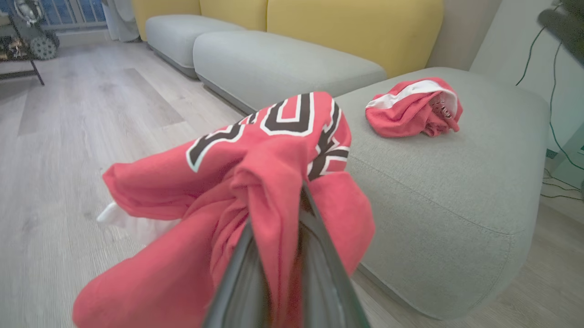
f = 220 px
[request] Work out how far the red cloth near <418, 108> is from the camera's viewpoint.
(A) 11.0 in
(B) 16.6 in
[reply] B
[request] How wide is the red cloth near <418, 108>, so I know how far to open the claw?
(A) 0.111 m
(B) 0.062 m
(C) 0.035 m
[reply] A
